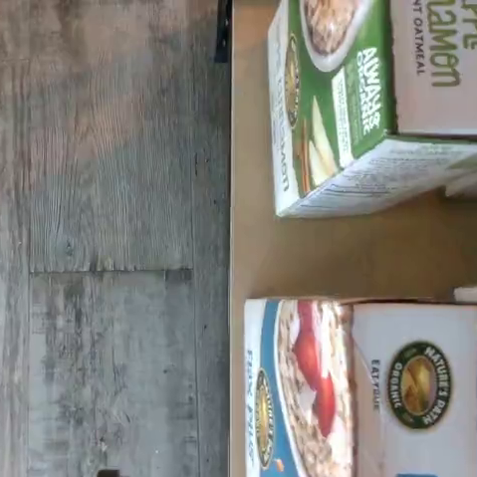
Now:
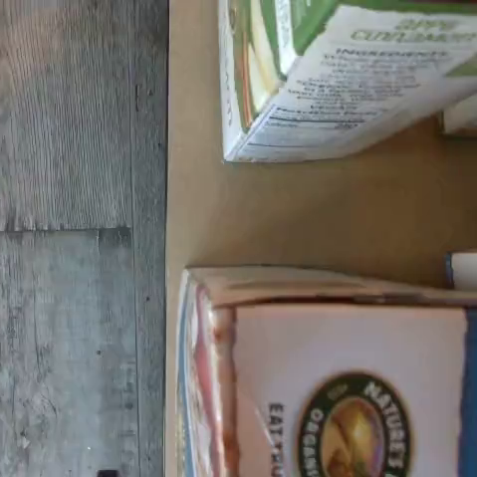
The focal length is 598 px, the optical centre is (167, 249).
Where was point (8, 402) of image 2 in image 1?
[90, 413]
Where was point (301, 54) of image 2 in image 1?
[356, 158]
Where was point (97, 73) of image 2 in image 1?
[164, 145]
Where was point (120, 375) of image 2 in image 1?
[183, 391]
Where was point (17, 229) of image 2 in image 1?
[99, 269]
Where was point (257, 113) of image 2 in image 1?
[315, 186]
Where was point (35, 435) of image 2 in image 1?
[112, 441]
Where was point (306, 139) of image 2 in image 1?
[345, 203]
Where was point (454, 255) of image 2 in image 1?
[456, 289]
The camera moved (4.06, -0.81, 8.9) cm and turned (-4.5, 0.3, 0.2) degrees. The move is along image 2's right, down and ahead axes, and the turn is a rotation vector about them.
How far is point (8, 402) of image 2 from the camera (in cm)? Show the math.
Same point in image 1: (90, 413)
Lens distortion: small
Without the rotation = (90, 413) rotated by (4.5, -0.3, -0.2) degrees = (89, 364)
Parallax in x = 89 - 8 = 81 px
Pixels from centre = 89 - 167 = -78 px
Depth = (focal length * move right - pixels from centre * move ahead) / parallax = (598 * 4.06 - (-78) * 8.9) / 81 = (2427.88 - (-694.2)) / 81 = 3122.08 / 81 = 38.5 cm
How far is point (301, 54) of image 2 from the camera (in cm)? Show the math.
Same point in image 1: (356, 158)
Lens distortion: small
Without the rotation = (356, 158) rotated by (4.5, -0.3, -0.2) degrees = (355, 109)
Parallax in y = 109 - 54 = 55 px
Pixels from centre = 109 - 249 = -140 px
Depth = (focal length * move down - pixels from centre * move ahead) / parallax = (598 * (-0.81) - (-140) * 8.9) / 55 = (-484.38 - (-1246)) / 55 = 761.62 / 55 = 13.8 cm
